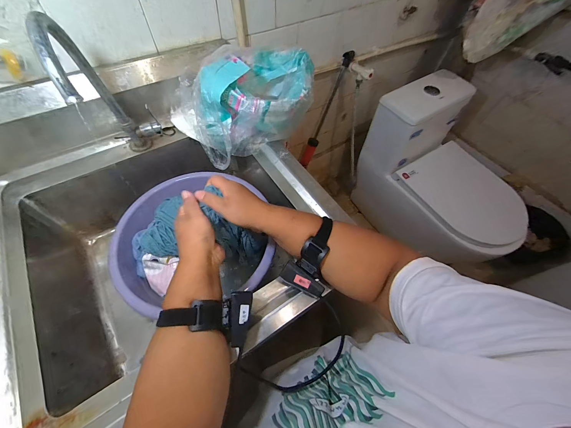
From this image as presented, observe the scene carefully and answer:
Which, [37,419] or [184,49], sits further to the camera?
[184,49]

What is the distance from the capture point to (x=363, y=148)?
1.078 m

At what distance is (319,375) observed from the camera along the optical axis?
370 millimetres

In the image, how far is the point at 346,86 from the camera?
3.192 ft

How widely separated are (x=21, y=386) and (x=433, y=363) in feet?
1.642

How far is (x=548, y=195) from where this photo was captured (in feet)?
4.773

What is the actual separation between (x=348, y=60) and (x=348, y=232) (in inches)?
28.46

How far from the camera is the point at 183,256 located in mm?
327

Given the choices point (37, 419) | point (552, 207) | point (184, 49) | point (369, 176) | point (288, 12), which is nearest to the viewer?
point (37, 419)

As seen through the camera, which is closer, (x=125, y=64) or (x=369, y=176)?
(x=125, y=64)

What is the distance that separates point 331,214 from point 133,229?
16.63 inches

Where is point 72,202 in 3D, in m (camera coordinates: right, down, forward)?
(-0.480, -0.026, 0.543)

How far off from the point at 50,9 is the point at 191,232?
45.4cm

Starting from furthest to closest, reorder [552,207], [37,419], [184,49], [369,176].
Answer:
[552,207] > [369,176] > [184,49] > [37,419]

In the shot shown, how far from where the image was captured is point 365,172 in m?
1.168

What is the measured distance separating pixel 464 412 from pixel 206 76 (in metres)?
0.580

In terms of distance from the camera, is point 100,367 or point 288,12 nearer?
point 100,367

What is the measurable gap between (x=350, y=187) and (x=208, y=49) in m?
1.049

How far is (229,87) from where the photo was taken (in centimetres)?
46.5

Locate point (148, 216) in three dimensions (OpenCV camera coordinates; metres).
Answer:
(-0.305, 0.005, 0.538)

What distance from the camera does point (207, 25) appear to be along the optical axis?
54.8cm

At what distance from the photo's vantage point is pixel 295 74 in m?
0.529

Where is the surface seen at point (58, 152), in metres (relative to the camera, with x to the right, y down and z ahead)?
(-0.501, -0.135, 0.534)
